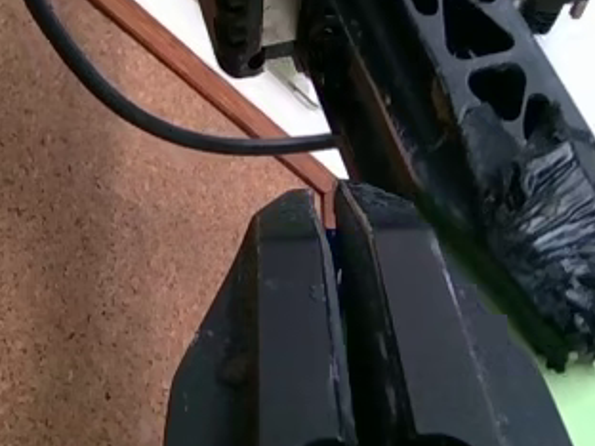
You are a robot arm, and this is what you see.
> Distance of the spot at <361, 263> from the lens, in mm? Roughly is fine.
Around 79 millimeters.
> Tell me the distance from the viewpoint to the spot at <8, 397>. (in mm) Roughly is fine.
It's roughly 183 millimeters from the lens.
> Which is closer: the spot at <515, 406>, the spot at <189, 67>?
It's the spot at <515, 406>.
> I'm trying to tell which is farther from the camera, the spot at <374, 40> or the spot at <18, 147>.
The spot at <18, 147> lies farther out.
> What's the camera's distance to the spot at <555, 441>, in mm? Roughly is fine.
Its depth is about 65 millimeters.
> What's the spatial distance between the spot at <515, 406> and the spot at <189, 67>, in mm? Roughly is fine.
Best guess: 264 millimeters.
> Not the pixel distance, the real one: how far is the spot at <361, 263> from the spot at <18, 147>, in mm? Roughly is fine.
Just about 163 millimeters.
